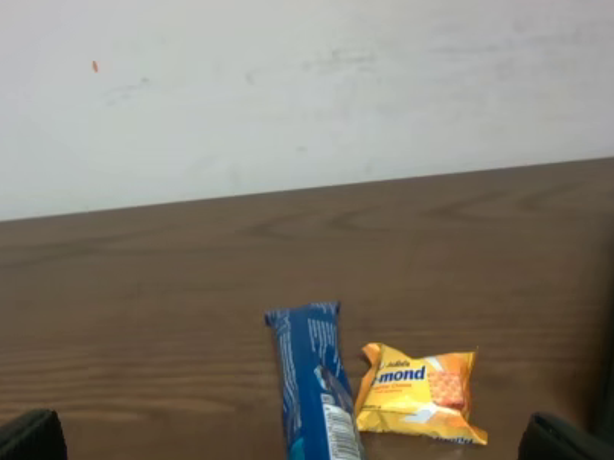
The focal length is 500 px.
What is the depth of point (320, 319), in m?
0.33
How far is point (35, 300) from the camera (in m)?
0.46
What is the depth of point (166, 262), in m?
0.49
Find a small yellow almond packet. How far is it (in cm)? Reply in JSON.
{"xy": [413, 393], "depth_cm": 27.8}
